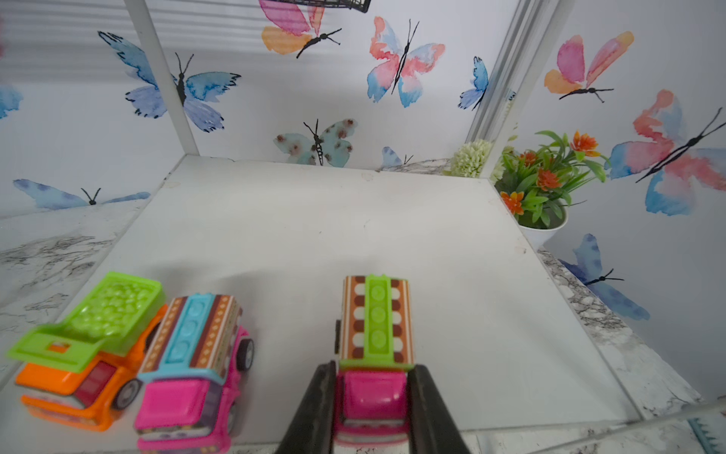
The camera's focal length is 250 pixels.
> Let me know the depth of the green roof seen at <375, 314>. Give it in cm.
About 8.5 cm
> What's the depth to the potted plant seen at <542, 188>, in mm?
About 300 mm
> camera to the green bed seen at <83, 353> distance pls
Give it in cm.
About 9.0 cm
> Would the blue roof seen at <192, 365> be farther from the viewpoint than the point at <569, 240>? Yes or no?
No
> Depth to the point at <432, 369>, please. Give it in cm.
About 12.9 cm
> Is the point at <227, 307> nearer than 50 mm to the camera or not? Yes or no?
No
